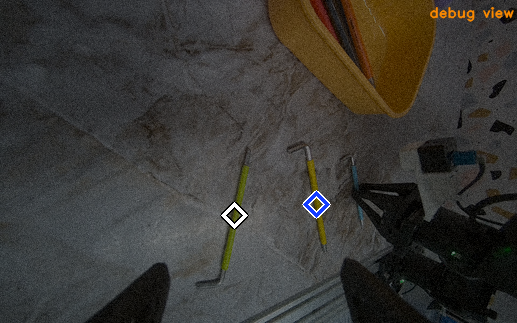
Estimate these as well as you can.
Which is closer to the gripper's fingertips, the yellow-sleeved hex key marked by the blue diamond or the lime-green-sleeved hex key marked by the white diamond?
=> The lime-green-sleeved hex key.
